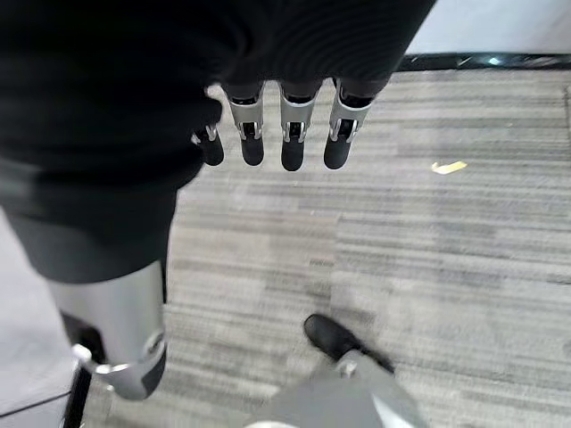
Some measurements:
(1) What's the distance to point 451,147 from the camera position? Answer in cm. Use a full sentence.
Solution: The distance from the camera to point 451,147 is 64 cm.
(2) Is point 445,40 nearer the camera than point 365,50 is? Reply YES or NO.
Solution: NO
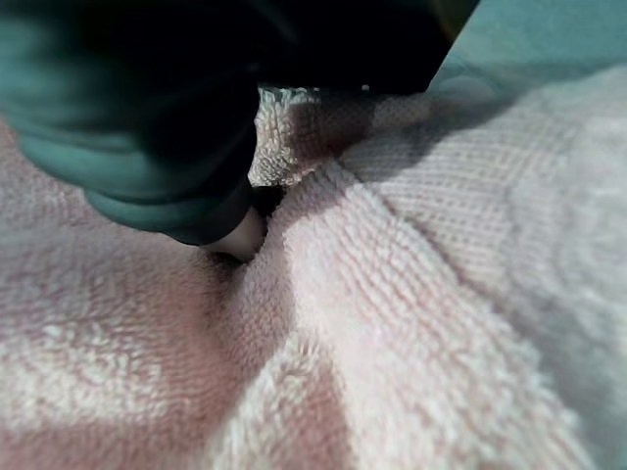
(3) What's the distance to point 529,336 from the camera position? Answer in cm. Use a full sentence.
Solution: The distance from the camera to point 529,336 is 6 cm.
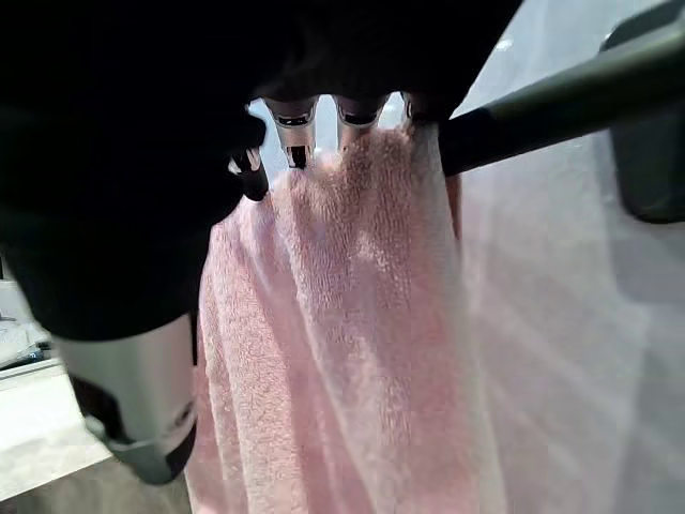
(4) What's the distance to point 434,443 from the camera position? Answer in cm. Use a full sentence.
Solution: The distance from the camera to point 434,443 is 12 cm.
